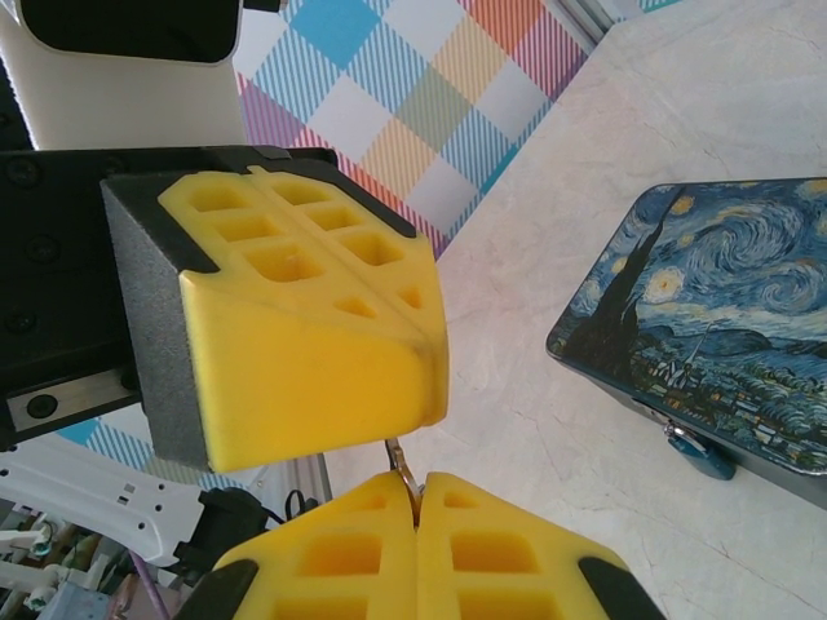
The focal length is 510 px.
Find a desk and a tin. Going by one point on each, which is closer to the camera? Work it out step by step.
Desk: pixel (543, 388), depth ≈ 41.4 cm
Tin: pixel (724, 310), depth ≈ 23.3 cm
Comparison: 23.3 < 41.4
Closer to the camera: tin
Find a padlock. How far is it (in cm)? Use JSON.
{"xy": [702, 455], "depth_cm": 25.7}
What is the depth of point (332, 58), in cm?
68.0
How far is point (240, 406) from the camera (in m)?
0.077
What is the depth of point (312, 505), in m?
0.611
